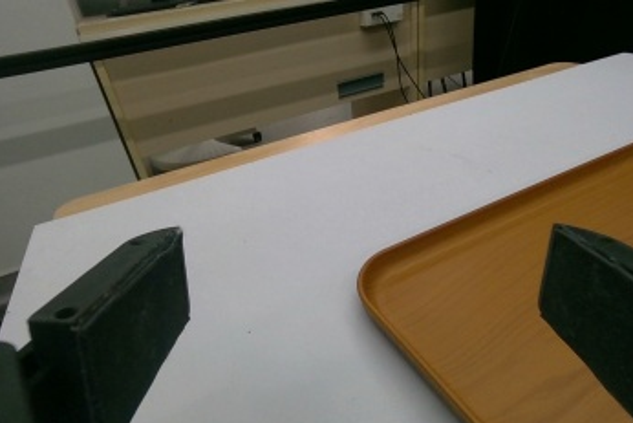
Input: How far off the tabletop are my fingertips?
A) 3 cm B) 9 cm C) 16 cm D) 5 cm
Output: B) 9 cm
